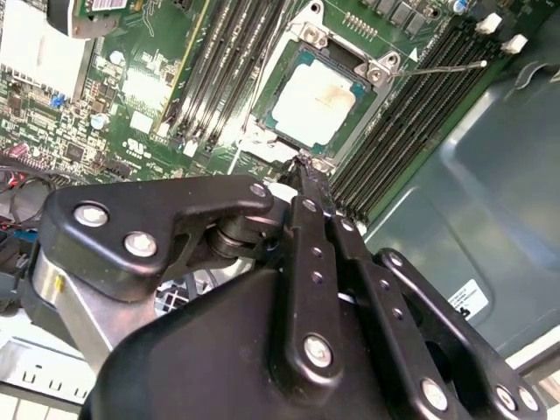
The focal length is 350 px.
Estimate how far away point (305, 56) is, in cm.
20.7
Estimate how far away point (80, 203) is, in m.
0.07
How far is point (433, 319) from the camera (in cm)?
10.4
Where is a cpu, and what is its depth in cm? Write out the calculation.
Pixel: (320, 101)
Edges: (293, 137), (334, 71)
Apparent span = √((334 - 293)² + (137 - 71)²) = 78 px
True span ≈ 4.9 cm
Depth = focal length · true span / apparent span = 350 · 4.9 / 78 = 22.0 cm
